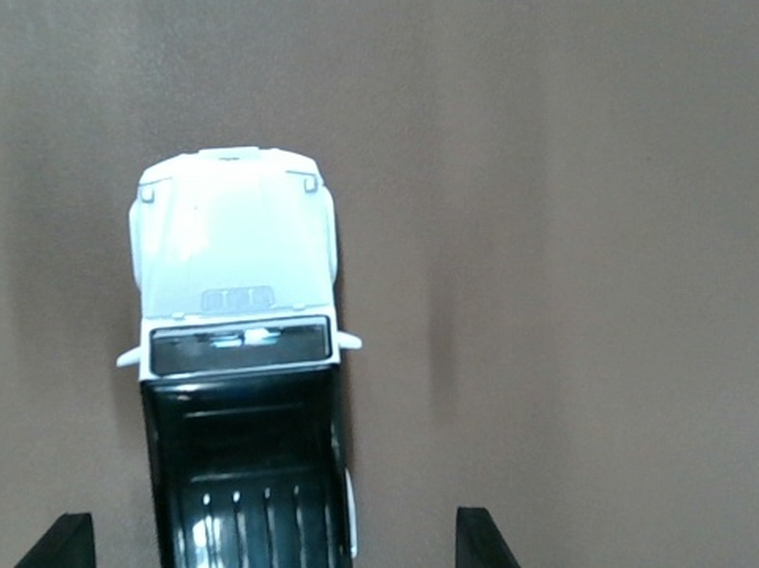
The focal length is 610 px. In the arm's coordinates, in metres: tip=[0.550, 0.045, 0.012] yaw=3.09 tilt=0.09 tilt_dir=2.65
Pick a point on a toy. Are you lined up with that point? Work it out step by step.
Toy: pixel (234, 231)
Spot straight below the gripper: (278, 523)
Offset right in the picture ≈ -0.008 m
Offset up in the picture ≈ 0.079 m
Picture right, in the arm's axes = (cos(yaw), sin(yaw)) = (cos(3.09), sin(3.09)) = (-0.999, 0.052)
Picture up, in the arm's axes = (-sin(yaw), cos(yaw)) = (-0.052, -0.999)
Move = offset right · picture right + offset up · picture up = -0.008 · (-0.999, 0.052) + 0.079 · (-0.052, -0.999) = (0.004, -0.079) m
Goal = tip + move = (0.550, 0.045) + (0.004, -0.079) = (0.554, -0.034) m
Distance to move = √(0.004² + (-0.079)²) = 0.079 m
Lined up (within 0.02 m)? 0.079 ≥ 0.02, so no
